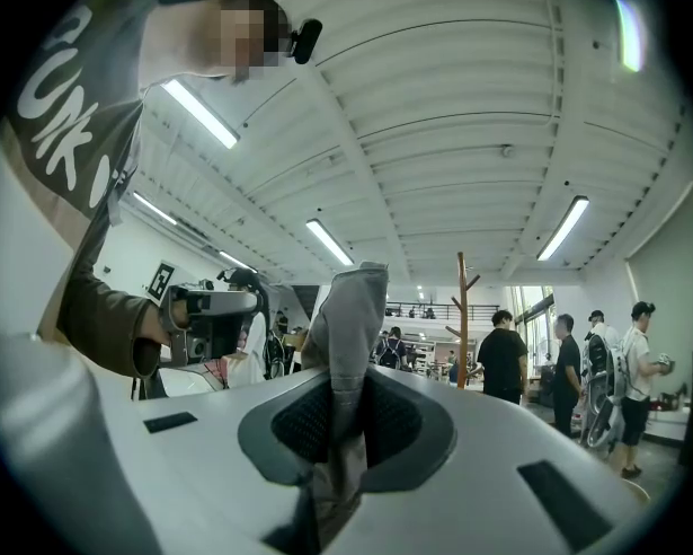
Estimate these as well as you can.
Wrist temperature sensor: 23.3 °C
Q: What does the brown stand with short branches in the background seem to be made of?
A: Wood
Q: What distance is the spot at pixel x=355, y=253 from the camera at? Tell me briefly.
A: Roughly 3.27 m.
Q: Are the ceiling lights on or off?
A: The ceiling lights are on.
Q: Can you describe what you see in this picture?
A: A gripper holds a piece of grey fabric in a large white-ceilinged room, where a person on the left holds a handheld device and several other people stand in the background.
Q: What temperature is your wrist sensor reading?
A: 23.3 °C
